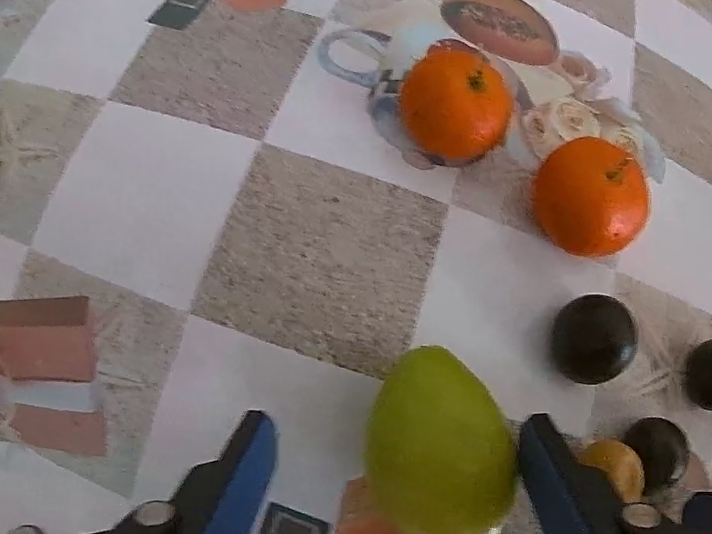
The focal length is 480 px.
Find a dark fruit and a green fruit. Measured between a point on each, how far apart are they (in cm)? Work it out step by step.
Dark fruit: at (594, 329), depth: about 13.5 cm
Green fruit: at (438, 435), depth: about 10.9 cm
Difference across the image: about 5.4 cm
Depth difference = 13.5 - 10.9 = 2.6 cm
Total distance = sqrt(difference across the image^2 + depth difference^2) = sqrt(5.4^2 + 2.6^2) = 6.0 cm
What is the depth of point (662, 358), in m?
0.161
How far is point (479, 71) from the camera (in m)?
0.137
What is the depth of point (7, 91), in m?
0.141
